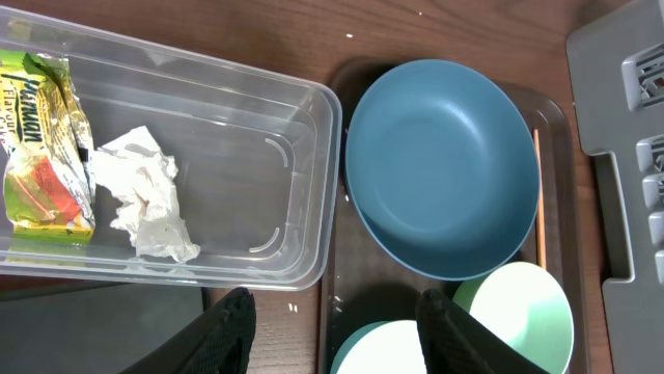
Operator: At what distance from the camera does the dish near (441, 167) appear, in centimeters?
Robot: 35.3 centimeters
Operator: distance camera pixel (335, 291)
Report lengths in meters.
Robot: 0.305 meters
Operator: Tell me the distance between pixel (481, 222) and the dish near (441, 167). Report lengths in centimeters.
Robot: 6.9 centimeters
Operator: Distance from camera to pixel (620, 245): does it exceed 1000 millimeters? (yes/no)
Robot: no
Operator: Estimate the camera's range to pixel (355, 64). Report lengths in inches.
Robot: 13.7 inches
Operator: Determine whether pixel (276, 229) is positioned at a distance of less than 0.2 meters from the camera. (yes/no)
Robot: no
